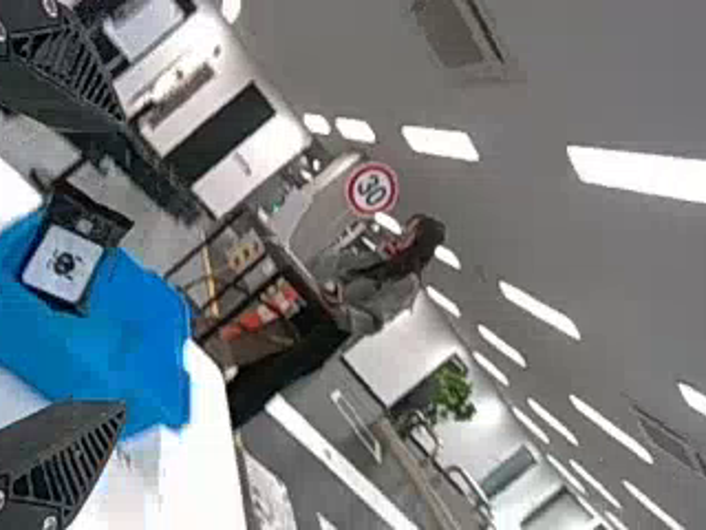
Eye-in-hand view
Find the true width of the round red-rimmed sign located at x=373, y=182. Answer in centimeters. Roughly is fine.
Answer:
Close to 44 cm.
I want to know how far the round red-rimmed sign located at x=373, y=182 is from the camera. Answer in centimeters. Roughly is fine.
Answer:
Roughly 410 cm.
